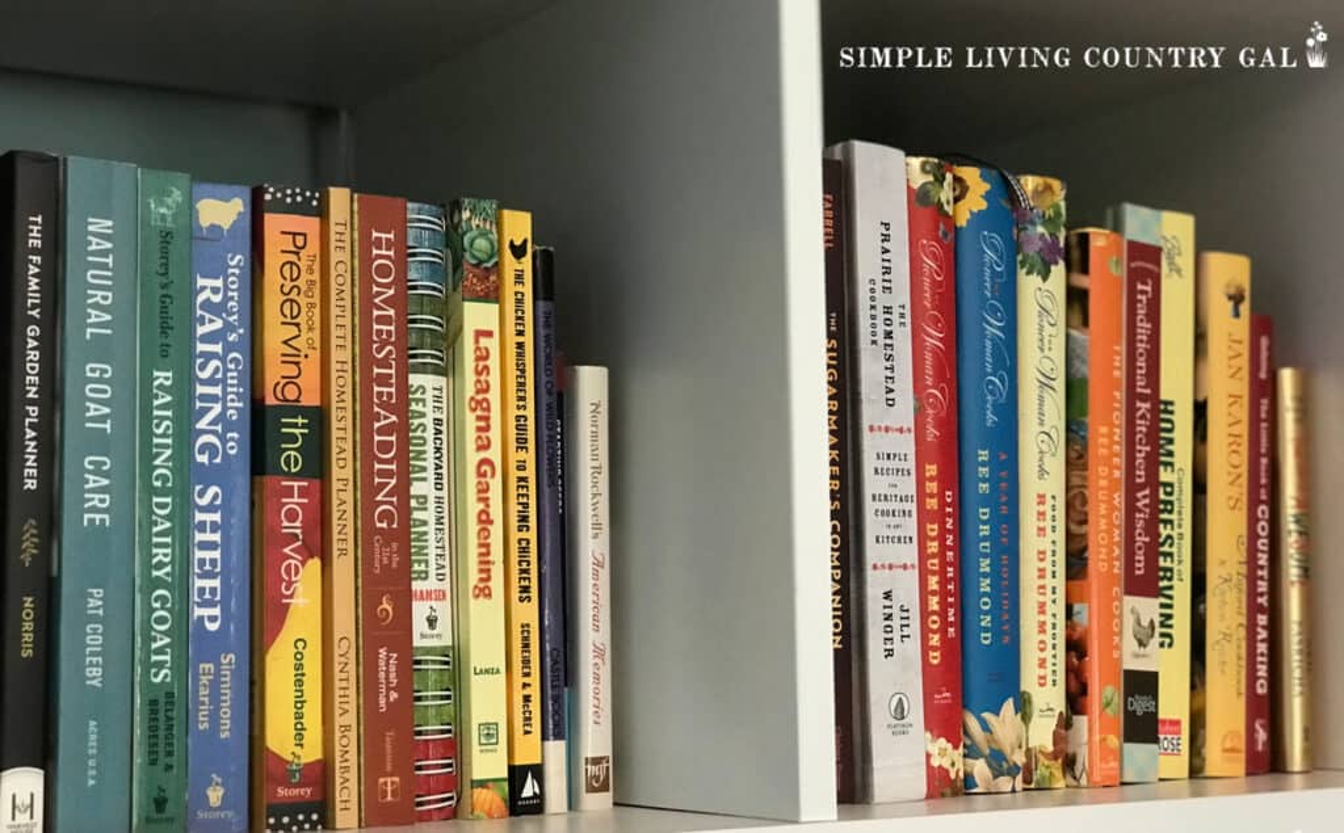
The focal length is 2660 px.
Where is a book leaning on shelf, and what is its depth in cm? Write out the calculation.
Location: (589, 588)
Edges: (584, 366), (593, 810)
Size in the image = √((593 - 584)² + (810 - 366)²) = 444 px
Physical size ≈ 16.9 cm
Distance = focal length × physical size / size in the image = 2660 × 16.9 / 444 = 101.2 cm
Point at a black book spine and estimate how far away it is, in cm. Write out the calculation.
Location: (838, 465)
Edges: (832, 159), (843, 798)
Size in the image = √((843 - 832)² + (798 - 159)²) = 639 px
Physical size ≈ 24.7 cm
Distance = focal length × physical size / size in the image = 2660 × 24.7 / 639 = 102.8 cm
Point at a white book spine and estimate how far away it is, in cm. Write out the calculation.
Location: (886, 480)
Edges: (876, 147), (891, 796)
Size in the image = √((891 - 876)² + (796 - 147)²) = 649 px
Physical size ≈ 25.2 cm
Distance = focal length × physical size / size in the image = 2660 × 25.2 / 649 = 103.3 cm
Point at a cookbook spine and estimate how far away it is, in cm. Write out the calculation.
Location: (931, 467)
Edges: (925, 156), (941, 795)
Size in the image = √((941 - 925)² + (795 - 156)²) = 639 px
Physical size ≈ 25.3 cm
Distance = focal length × physical size / size in the image = 2660 × 25.3 / 639 = 105.3 cm
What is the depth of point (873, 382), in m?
1.032
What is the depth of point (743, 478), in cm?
97.9
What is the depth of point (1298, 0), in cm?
115.8
